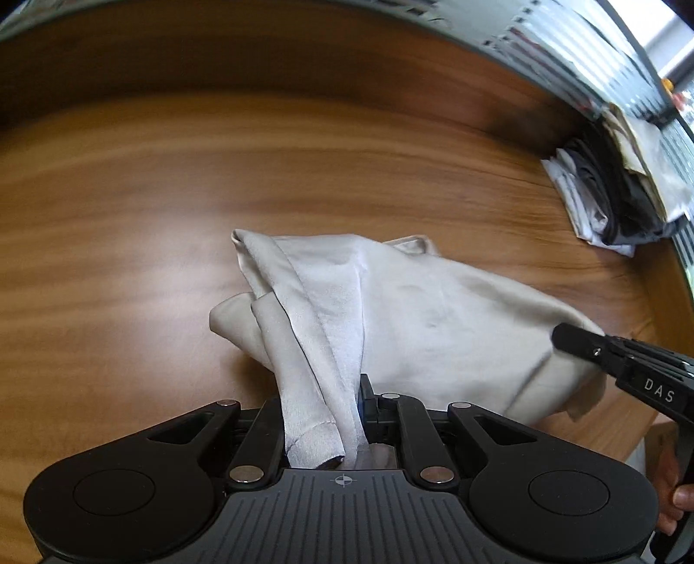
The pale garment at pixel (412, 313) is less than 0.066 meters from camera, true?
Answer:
no
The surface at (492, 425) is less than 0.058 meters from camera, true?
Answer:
no
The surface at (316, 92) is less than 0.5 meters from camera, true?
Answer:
yes
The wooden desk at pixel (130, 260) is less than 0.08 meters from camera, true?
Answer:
no
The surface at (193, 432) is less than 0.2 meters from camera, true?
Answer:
yes
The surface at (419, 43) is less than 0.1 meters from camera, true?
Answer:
no
